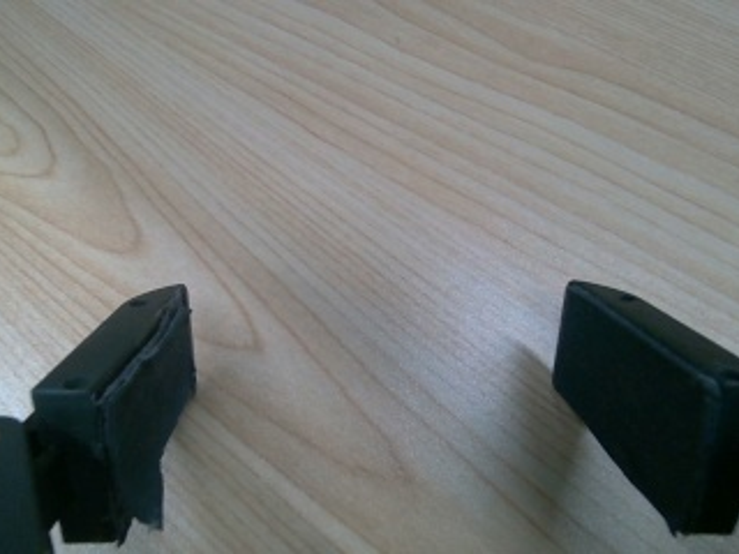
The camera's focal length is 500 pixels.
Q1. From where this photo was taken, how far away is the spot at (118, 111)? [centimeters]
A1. The camera is 13.8 cm from the spot at (118, 111).

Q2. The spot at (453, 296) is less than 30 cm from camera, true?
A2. Yes.

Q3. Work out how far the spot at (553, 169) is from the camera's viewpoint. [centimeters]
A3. Roughly 13.7 cm.

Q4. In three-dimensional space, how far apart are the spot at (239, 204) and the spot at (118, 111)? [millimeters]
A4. Just about 50 mm.

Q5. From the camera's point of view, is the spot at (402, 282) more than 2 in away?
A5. Yes.

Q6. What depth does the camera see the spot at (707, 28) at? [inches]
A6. About 6.7 in from the camera.

